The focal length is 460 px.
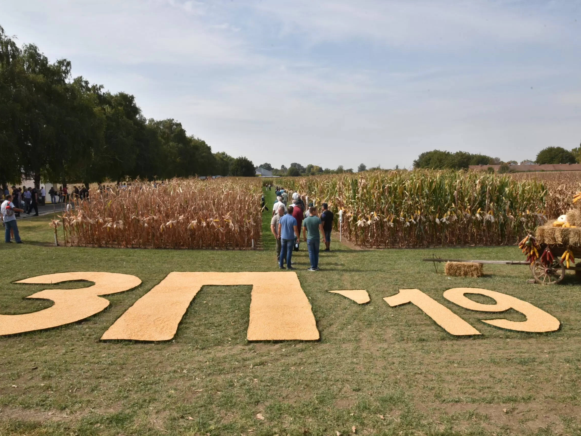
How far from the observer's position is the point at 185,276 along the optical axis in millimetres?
11124

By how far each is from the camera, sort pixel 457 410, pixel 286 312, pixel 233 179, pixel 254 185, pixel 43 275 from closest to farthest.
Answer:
pixel 457 410 → pixel 286 312 → pixel 43 275 → pixel 254 185 → pixel 233 179

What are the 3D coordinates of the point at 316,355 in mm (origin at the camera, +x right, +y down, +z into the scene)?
(361, 1884, 6370)

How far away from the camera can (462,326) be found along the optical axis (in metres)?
7.54

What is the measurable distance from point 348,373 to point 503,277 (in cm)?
684

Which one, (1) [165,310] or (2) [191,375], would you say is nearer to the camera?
(2) [191,375]

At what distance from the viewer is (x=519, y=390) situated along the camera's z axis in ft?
17.3

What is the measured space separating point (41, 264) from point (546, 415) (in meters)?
12.0

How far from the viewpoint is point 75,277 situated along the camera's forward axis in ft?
35.2

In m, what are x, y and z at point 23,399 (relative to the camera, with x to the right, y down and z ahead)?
(-2.84, 1.93, 4.94)

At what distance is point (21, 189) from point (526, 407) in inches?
1380

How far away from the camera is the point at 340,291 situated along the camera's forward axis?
31.8ft

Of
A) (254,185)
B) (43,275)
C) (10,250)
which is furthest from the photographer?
(254,185)

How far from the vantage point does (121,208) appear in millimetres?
16328

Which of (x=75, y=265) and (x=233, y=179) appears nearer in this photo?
(x=75, y=265)

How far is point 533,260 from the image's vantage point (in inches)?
403

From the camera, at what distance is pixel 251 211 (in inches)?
664

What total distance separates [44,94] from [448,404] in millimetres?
41341

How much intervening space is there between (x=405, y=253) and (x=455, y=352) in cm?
896

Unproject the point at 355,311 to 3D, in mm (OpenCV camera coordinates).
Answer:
(1170, 1688, 8341)

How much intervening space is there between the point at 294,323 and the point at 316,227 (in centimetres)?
457

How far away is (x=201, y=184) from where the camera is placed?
23574mm

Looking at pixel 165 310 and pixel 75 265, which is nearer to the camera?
pixel 165 310
